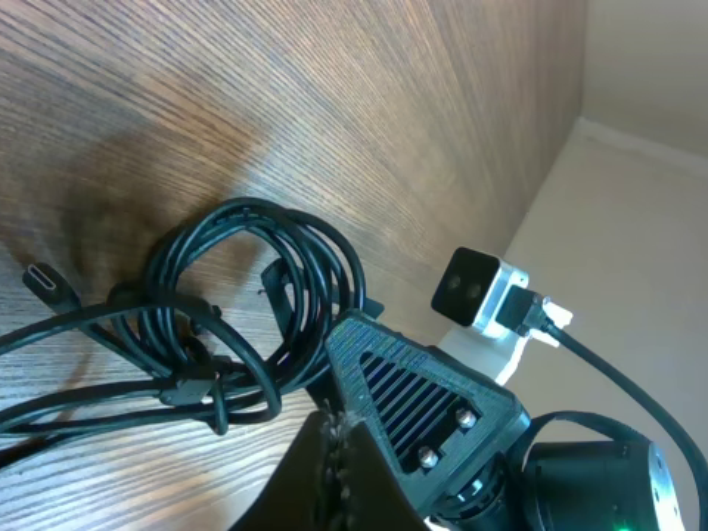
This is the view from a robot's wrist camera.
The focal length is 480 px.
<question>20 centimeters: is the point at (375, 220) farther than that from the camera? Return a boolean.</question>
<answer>True</answer>
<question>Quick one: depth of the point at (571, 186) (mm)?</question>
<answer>Around 893 millimeters.</answer>
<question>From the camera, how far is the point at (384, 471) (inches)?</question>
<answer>2.7 inches or so.</answer>
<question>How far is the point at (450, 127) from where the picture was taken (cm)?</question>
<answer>Its depth is about 43.6 centimeters.</answer>
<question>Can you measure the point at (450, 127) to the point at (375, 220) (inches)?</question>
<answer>It's about 4.6 inches.</answer>
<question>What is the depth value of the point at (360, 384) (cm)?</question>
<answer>That's 17.7 centimeters.</answer>
